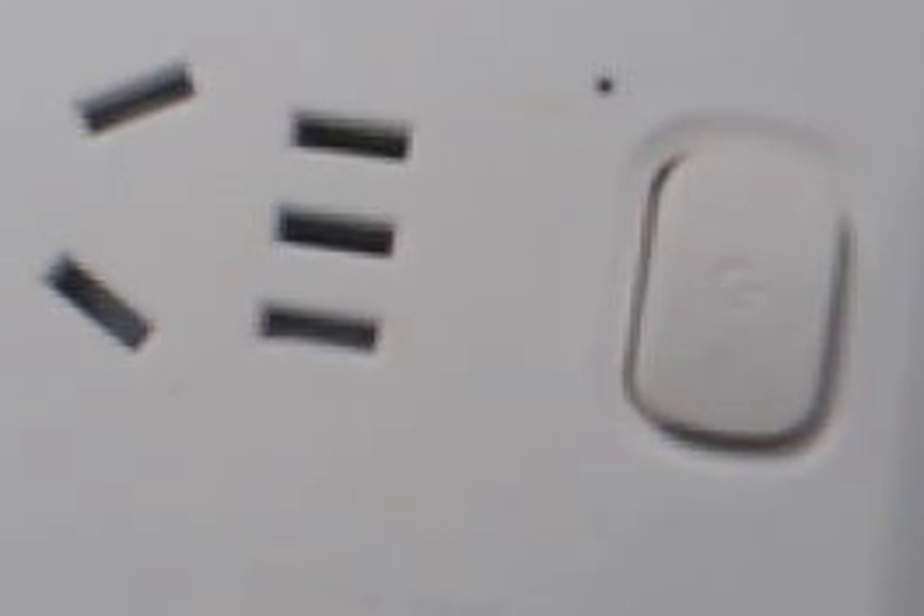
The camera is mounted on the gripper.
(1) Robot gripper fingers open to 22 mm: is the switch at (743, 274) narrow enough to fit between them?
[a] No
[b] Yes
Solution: [b] Yes
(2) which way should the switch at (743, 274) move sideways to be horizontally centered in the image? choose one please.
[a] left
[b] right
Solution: [a] left
